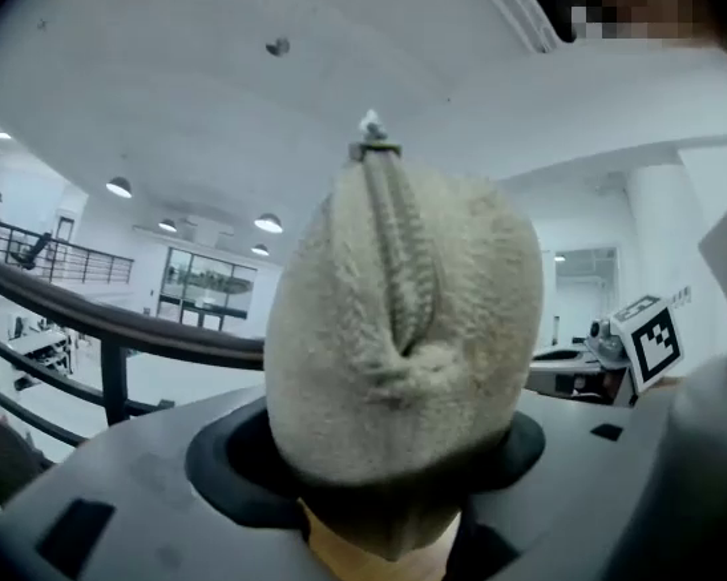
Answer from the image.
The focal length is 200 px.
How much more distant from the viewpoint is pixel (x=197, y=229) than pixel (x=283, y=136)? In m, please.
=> About 1.99 m.
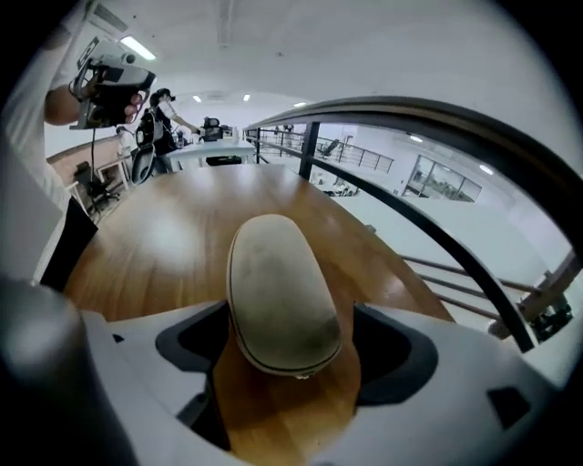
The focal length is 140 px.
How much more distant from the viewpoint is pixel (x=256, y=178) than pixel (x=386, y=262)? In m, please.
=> About 0.24 m.
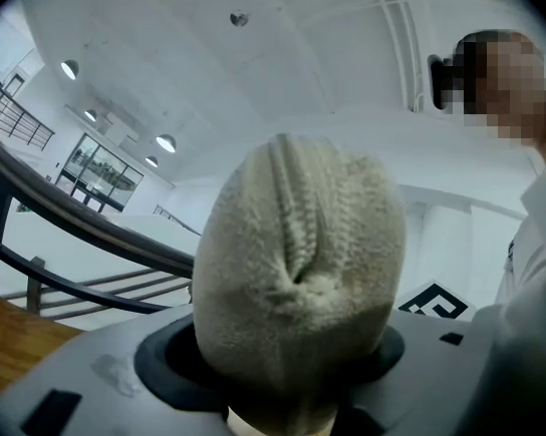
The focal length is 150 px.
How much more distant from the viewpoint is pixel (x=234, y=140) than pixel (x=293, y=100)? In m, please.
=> About 1.36 m.
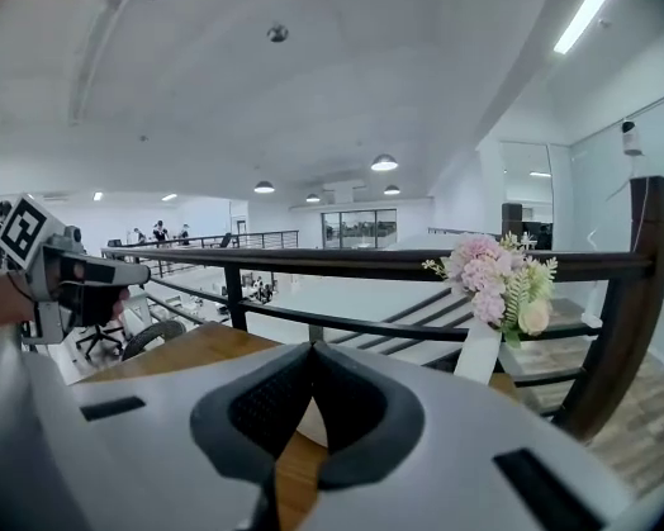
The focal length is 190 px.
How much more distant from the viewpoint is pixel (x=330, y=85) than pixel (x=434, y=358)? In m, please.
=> About 0.56 m.
